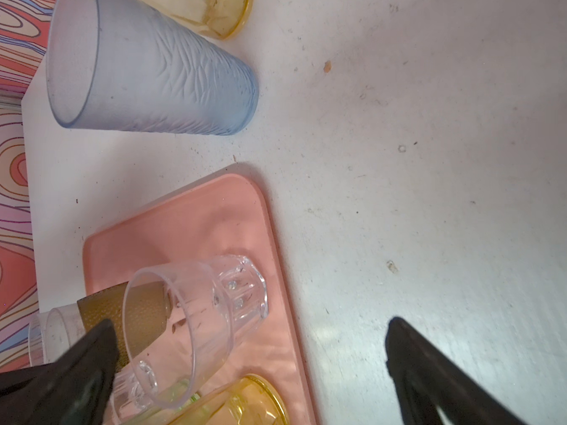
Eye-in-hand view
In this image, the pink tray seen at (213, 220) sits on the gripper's left.
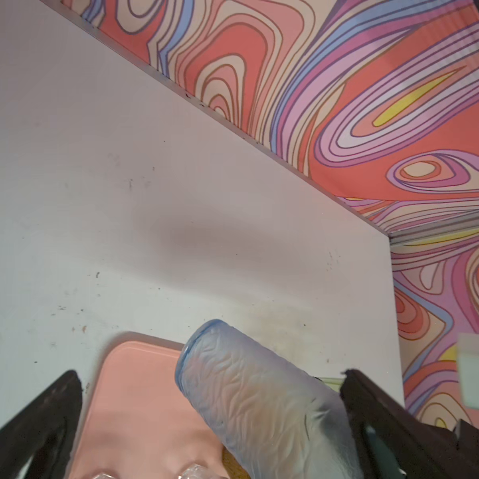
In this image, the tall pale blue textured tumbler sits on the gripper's right.
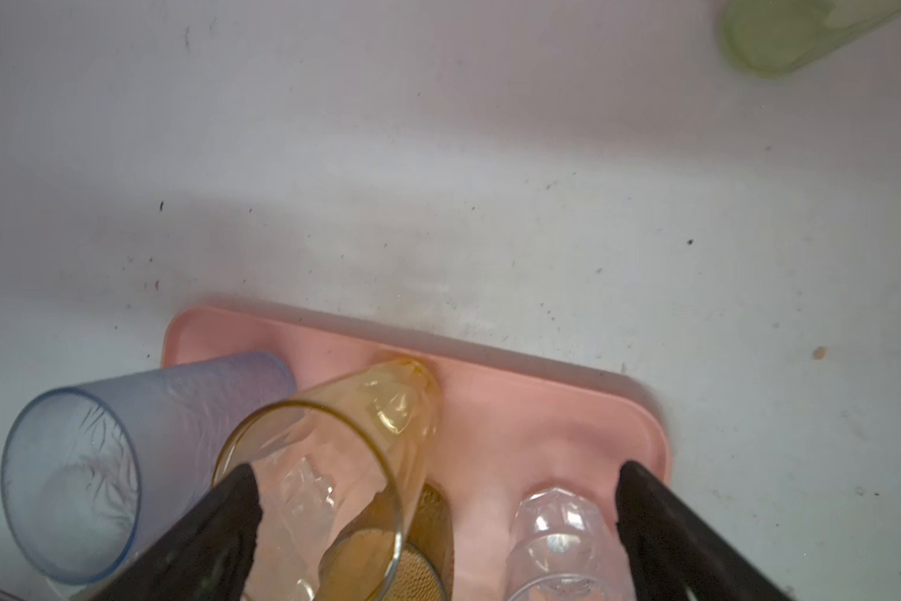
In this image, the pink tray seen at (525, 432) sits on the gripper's right.
